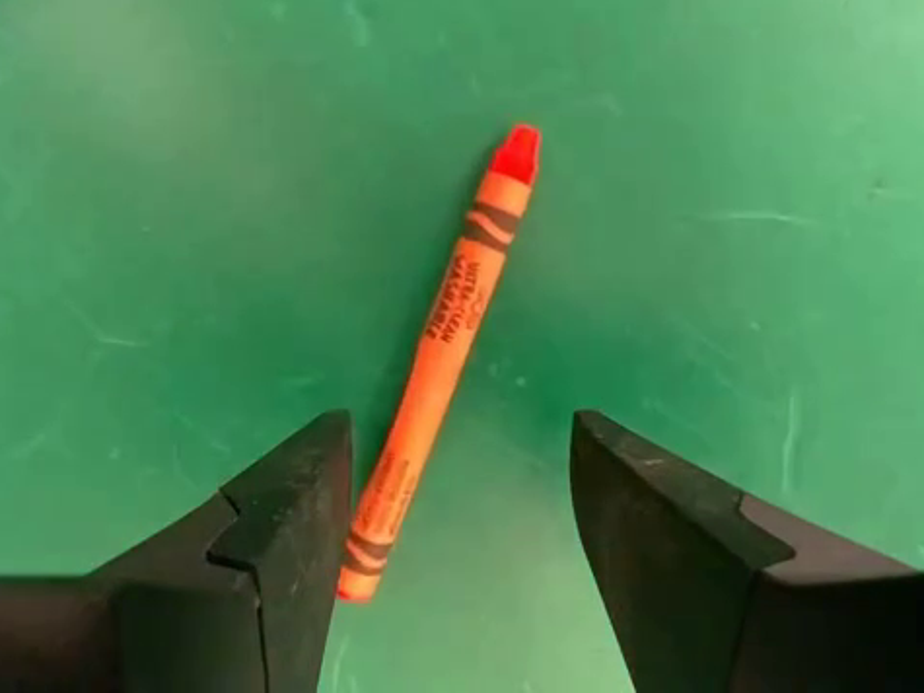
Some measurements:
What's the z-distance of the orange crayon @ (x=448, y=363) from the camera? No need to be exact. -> 11 cm
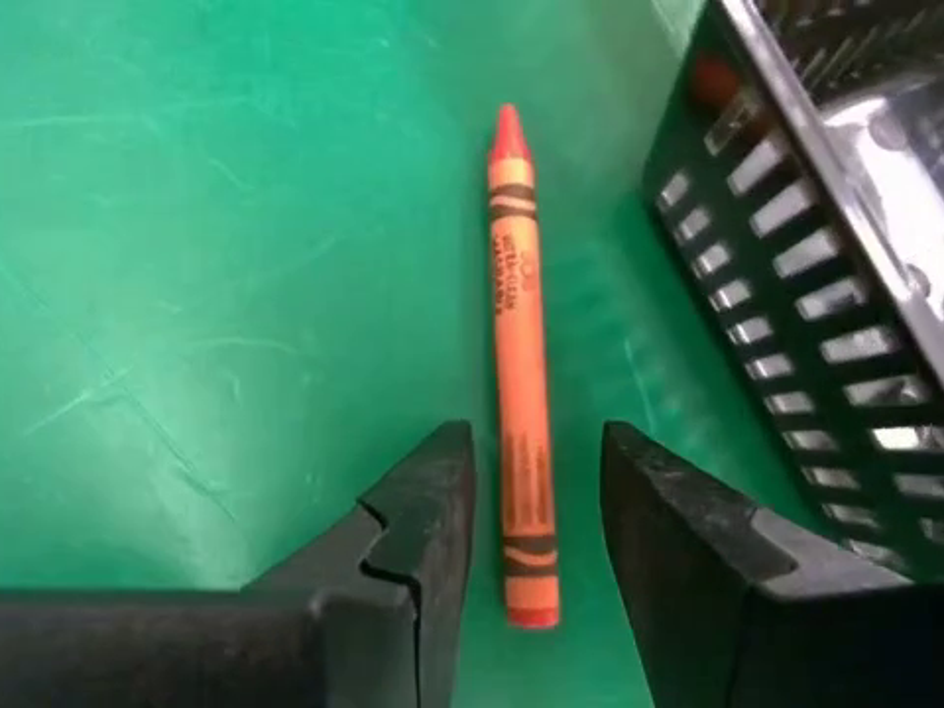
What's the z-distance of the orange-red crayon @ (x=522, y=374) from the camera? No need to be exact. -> 11 cm
